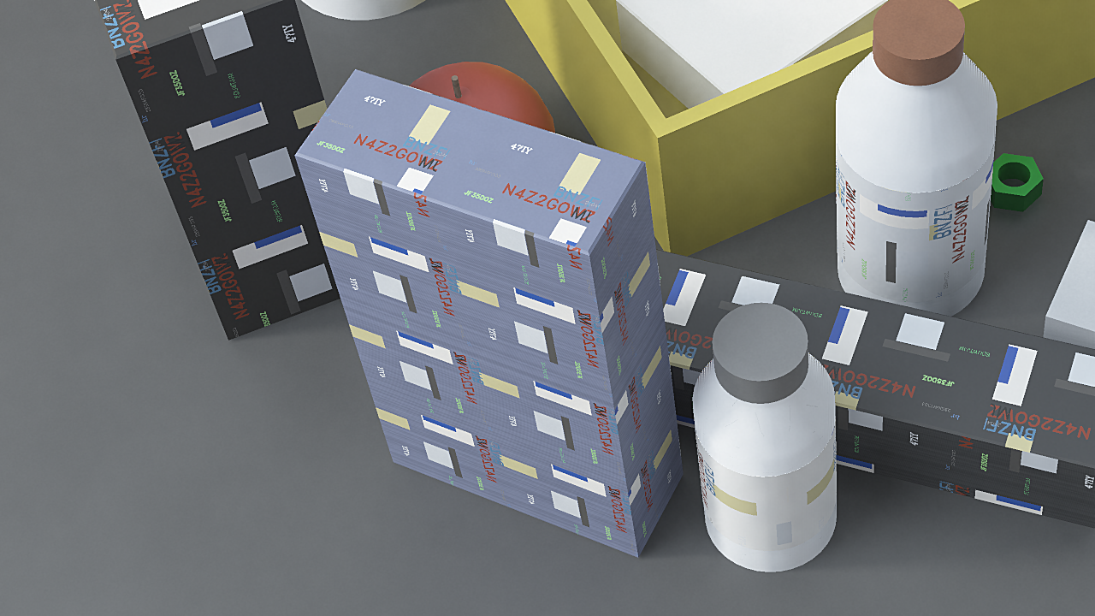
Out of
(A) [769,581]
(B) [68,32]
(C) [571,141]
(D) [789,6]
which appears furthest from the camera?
(B) [68,32]

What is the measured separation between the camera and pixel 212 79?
749mm

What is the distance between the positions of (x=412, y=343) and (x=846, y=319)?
158 millimetres

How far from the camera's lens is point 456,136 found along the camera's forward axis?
26.33 inches

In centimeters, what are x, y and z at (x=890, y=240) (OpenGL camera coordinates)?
(12.2, 2.4, -78.7)

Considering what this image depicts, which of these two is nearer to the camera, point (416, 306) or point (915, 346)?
point (416, 306)

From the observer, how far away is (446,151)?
2.185ft

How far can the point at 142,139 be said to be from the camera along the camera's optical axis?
924mm

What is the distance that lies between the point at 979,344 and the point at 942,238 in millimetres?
41

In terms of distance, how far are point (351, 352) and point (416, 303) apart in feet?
0.467

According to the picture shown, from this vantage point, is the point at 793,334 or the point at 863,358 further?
the point at 863,358

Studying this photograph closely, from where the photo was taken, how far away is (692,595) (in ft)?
2.529

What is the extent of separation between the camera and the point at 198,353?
2.808 feet

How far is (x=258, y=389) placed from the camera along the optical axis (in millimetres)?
843

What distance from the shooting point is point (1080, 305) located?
769 millimetres

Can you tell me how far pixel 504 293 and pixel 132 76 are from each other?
0.506 feet

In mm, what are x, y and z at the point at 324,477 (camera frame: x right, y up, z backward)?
(-82, -62, -816)
